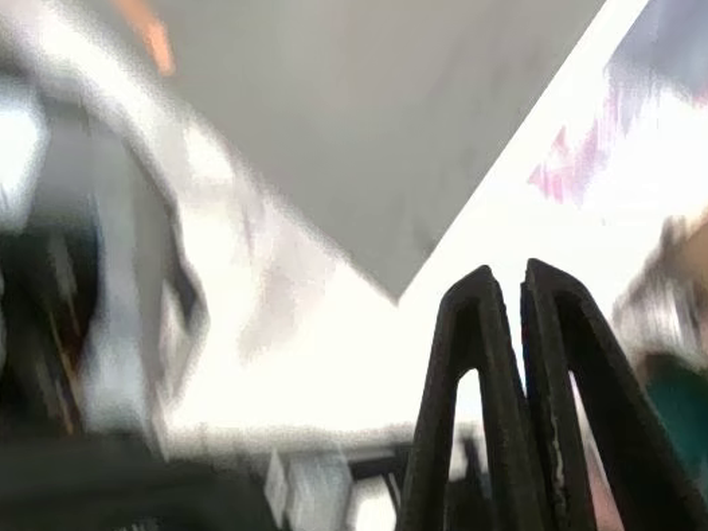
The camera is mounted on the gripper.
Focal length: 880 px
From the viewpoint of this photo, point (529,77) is 0.266 m away.
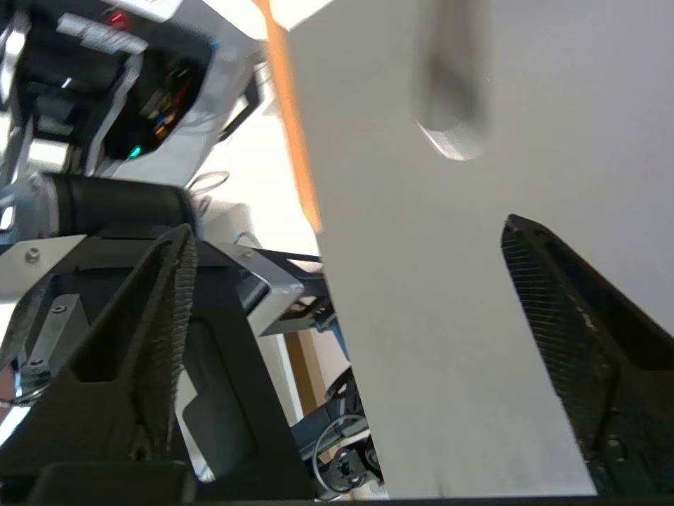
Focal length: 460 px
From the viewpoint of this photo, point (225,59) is 0.632 m away.
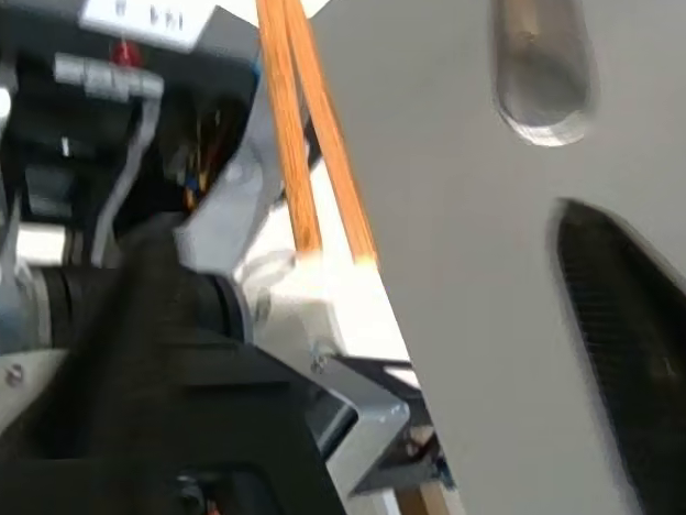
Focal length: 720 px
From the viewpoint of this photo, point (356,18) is 0.261 m away.
